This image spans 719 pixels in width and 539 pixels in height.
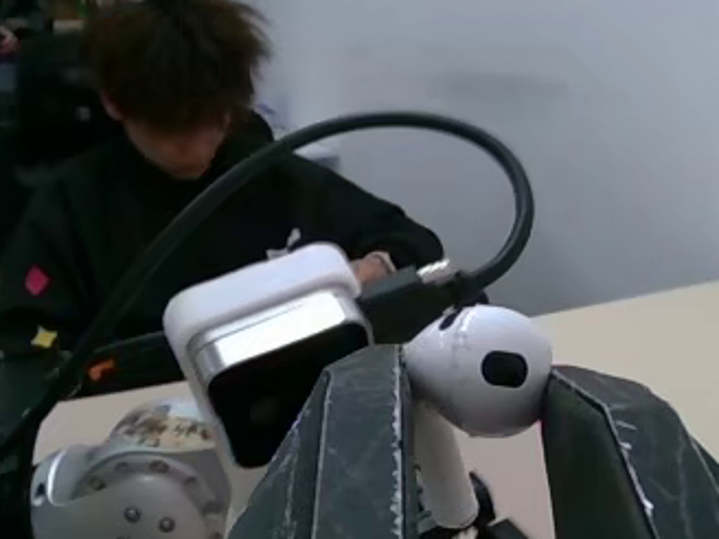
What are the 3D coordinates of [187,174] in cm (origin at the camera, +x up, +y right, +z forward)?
(11.4, -20.6, 107.3)

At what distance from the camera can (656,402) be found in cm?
7.7

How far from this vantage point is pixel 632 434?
0.072 metres

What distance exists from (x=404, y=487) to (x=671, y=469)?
0.86 inches

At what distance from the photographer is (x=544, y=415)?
95 mm

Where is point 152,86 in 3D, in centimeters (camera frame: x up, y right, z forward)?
(20.2, -22.8, 99.1)

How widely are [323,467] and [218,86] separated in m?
0.966

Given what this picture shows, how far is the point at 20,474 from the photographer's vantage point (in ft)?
1.027

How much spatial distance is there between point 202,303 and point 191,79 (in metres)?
0.822

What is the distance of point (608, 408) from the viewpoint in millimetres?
76

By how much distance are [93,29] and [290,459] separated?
1.021 meters

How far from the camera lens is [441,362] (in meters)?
0.097

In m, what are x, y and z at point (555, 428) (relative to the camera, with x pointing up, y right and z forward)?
(-0.017, 0.021, 0.090)

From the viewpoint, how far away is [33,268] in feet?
3.666

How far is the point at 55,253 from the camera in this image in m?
1.124

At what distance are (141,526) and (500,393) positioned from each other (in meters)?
0.236

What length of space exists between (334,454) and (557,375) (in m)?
0.030

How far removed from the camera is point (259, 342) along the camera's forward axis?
202mm
